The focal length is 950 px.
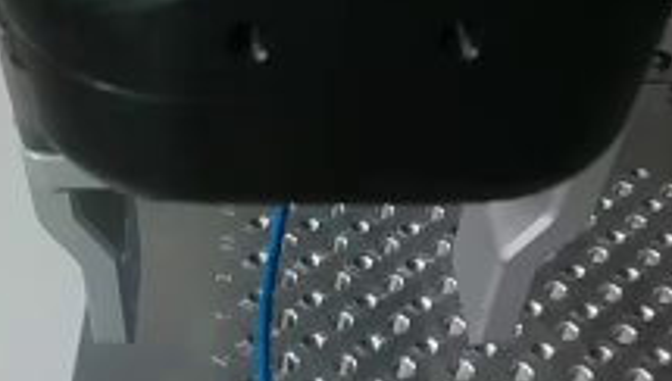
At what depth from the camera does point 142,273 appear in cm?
34.8

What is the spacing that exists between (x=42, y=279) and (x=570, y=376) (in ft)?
0.643

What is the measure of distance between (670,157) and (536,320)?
0.411 feet

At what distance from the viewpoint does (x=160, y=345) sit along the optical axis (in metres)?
0.322

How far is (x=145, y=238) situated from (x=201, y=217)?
0.082 feet

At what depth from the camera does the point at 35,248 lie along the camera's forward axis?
368 millimetres

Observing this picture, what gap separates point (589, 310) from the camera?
0.359 m

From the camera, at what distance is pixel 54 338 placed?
328mm

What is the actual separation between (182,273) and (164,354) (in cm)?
4.0

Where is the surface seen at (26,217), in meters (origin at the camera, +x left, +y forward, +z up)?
(0.128, 0.383, -0.010)

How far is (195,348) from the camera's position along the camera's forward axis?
0.323 meters

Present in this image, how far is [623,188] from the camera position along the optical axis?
16.37 inches

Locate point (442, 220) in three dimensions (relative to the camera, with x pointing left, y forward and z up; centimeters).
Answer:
(-4.2, 38.6, -1.2)

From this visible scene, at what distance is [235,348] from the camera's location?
32.5cm

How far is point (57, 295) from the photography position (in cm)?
34.6

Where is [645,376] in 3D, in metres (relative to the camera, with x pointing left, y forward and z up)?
(-0.106, 0.337, -0.064)
